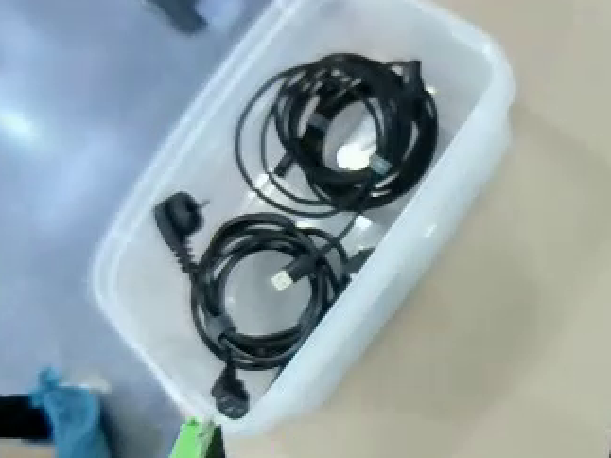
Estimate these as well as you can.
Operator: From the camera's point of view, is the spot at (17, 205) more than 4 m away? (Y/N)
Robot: N
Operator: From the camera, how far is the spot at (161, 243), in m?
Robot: About 0.57 m.
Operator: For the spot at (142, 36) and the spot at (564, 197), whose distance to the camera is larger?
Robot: The spot at (142, 36), it's more distant.
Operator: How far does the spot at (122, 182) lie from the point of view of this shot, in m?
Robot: Close to 2.02 m.
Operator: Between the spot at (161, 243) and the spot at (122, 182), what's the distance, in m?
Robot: Looks like 1.52 m.
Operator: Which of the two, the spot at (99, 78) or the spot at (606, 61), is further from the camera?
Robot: The spot at (99, 78) is further.
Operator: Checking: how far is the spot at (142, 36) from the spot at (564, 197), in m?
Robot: Roughly 1.91 m.
